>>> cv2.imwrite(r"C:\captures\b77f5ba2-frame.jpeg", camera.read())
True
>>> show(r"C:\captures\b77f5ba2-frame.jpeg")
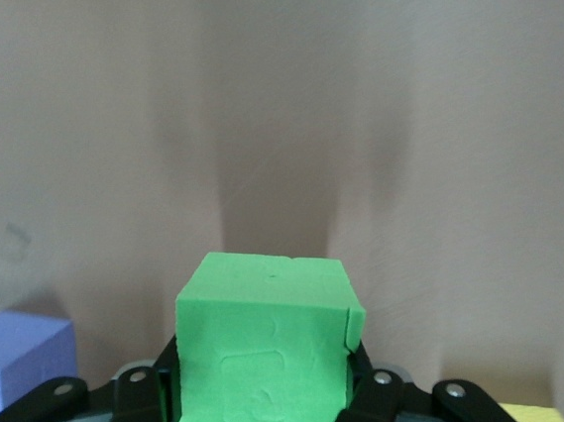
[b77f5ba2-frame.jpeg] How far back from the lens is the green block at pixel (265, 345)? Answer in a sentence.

Its depth is about 12.3 cm.

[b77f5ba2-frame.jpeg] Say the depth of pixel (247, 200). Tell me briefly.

23.3 cm or so.

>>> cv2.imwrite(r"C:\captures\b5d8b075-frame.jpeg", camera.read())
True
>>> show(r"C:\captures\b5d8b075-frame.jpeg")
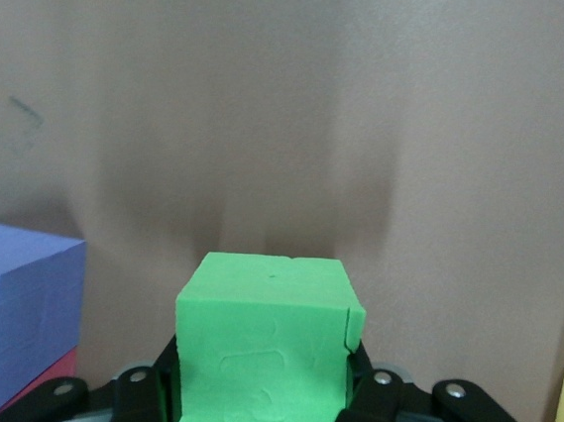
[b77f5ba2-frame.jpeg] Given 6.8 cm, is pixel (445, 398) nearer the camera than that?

nope

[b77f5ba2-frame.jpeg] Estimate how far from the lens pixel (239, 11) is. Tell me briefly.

Approximately 21.2 cm.

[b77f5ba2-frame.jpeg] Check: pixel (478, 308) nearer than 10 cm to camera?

nope

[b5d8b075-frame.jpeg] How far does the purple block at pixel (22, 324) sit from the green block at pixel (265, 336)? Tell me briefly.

11.4 cm

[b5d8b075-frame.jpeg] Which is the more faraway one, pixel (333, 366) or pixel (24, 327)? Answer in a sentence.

The farther one is pixel (24, 327).

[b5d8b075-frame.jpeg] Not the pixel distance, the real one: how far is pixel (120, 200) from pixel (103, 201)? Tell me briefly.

Approximately 0.9 cm.

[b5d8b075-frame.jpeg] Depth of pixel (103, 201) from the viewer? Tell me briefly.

19.9 cm.

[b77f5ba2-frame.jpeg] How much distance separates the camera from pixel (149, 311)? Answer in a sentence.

It's about 26.1 cm away.

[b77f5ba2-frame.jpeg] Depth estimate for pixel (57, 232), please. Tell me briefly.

Somewhere near 26.3 cm.

